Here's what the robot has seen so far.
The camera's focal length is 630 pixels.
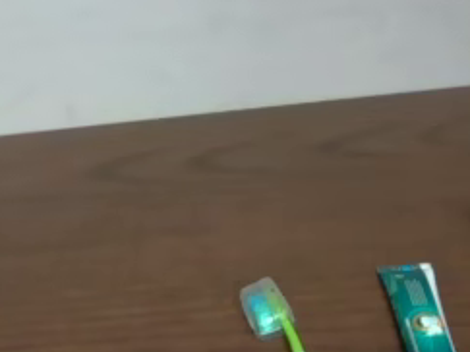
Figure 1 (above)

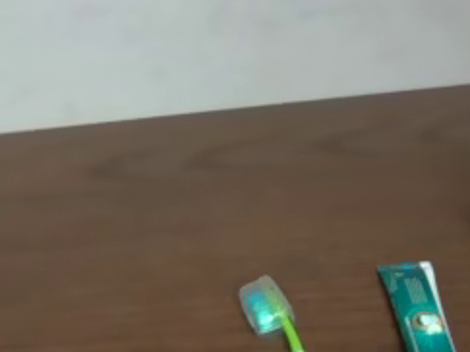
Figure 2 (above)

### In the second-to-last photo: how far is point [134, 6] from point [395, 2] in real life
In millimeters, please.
249 mm.

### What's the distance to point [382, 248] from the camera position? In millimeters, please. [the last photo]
420 mm.

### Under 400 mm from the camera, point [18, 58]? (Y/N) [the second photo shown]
N.

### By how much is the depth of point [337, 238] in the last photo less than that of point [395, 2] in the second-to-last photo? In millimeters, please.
179 mm.

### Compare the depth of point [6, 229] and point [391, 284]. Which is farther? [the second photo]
Point [6, 229].

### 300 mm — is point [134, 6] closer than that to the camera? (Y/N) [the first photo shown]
N.

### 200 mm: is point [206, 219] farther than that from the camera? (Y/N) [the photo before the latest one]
Y.

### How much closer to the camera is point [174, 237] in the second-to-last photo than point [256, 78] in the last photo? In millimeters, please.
183 mm.

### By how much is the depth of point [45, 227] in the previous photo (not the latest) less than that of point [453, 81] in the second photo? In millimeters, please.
196 mm.

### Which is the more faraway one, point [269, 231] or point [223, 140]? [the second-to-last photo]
Point [223, 140].

